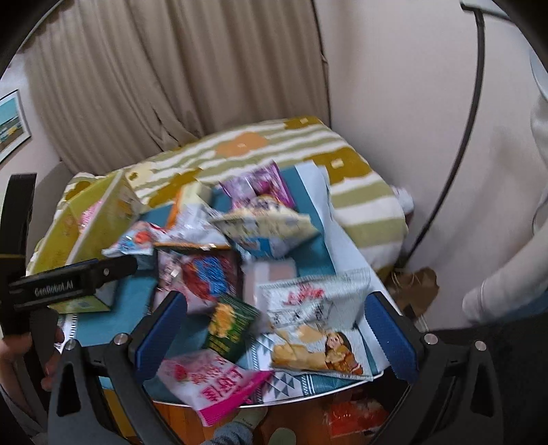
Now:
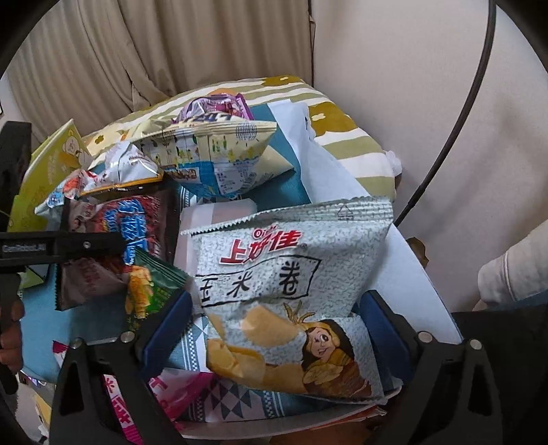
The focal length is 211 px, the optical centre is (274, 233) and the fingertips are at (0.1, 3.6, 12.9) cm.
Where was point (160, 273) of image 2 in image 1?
[241, 309]
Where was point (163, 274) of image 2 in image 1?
[243, 310]
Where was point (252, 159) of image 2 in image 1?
[295, 237]
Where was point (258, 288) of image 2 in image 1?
[305, 316]
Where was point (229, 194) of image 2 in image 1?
[278, 256]
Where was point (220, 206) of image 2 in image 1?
[272, 265]
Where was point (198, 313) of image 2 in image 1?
[265, 332]
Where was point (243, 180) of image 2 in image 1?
[288, 248]
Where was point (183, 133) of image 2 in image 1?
[249, 219]
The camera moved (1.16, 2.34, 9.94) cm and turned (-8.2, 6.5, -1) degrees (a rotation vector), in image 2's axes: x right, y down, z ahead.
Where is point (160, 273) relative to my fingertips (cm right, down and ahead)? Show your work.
In image 1: (241, 309)
Lens distortion: too large to triangulate
Depth: about 12.8 cm
Right of the camera: about -7.9 cm
Down from the camera: about 2.7 cm
From the fingertips = (right, down, depth) - fingertips = (-7.9, 2.7, 12.8) - (0.1, 3.6, 12.9) = (-8.0, -0.9, -0.1) cm
Would closing now pinch that exact spot? no
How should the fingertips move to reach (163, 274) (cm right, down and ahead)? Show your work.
In image 1: (243, 310)
Lens distortion: too large to triangulate
Depth: about 12.8 cm
Right of the camera: about -7.6 cm
Down from the camera: about 2.8 cm
From the fingertips = (right, down, depth) - fingertips = (-7.6, 2.8, 12.8) - (0.1, 3.6, 12.9) = (-7.7, -0.8, -0.1) cm
Would closing now pinch that exact spot? no
